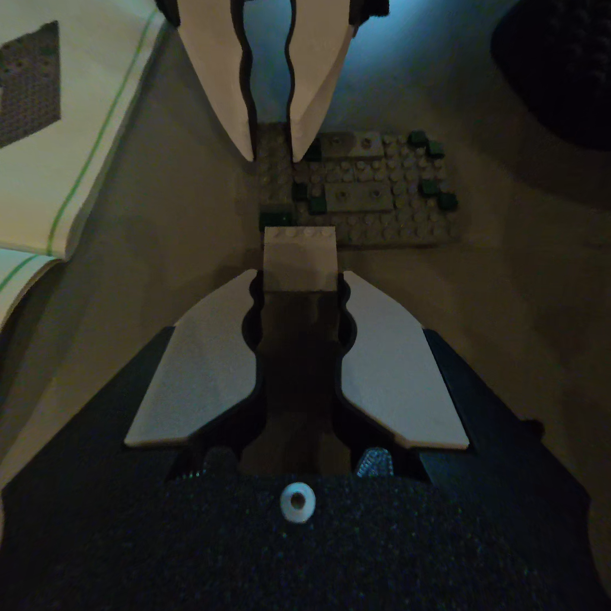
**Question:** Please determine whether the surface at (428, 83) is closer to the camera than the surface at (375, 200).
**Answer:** No

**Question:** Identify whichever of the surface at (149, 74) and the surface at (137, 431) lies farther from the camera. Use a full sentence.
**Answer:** Comparing how far the surface at (149, 74) and the surface at (137, 431) are from the camera, the farther is the surface at (149, 74).

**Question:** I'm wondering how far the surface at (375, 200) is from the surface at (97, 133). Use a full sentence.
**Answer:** A string stretched from the surface at (97, 133) to the surface at (375, 200) would measure 160mm.

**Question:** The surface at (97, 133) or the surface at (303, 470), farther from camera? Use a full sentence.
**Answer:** From the camera's viewpoint, the farther of the surface at (97, 133) and the surface at (303, 470) is the surface at (97, 133).

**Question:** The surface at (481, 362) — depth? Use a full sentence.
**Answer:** The depth of the surface at (481, 362) is 148mm.

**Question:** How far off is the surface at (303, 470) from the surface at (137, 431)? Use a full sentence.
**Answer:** The vector from the surface at (137, 431) to the surface at (303, 470) has a length of 89mm.

